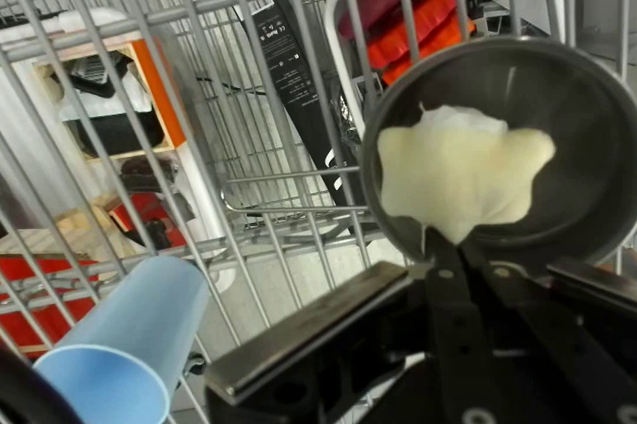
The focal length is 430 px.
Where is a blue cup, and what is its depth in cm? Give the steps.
Position in the image: (113, 365)
Edges: (100, 303), (177, 383)
Apparent size = sqrt((177 - 100)**2 + (383 - 303)**2) = 111 px
Real size ~ 4.6 cm
Depth = focal length * real size / apparent size = 430 * 4.6 / 111 = 17.8 cm
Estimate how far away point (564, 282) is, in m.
0.122
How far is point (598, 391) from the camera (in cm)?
7.5
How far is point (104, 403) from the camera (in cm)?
16.7
